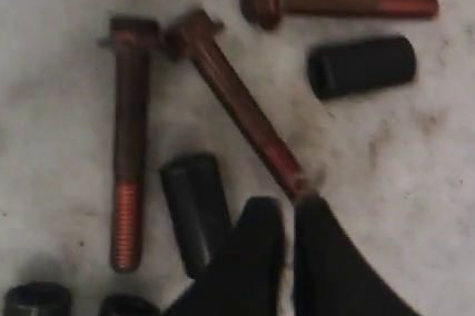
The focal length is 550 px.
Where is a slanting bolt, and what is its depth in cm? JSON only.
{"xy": [237, 98], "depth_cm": 17.2}
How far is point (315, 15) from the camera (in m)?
0.18
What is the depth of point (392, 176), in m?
0.20
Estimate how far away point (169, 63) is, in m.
0.17
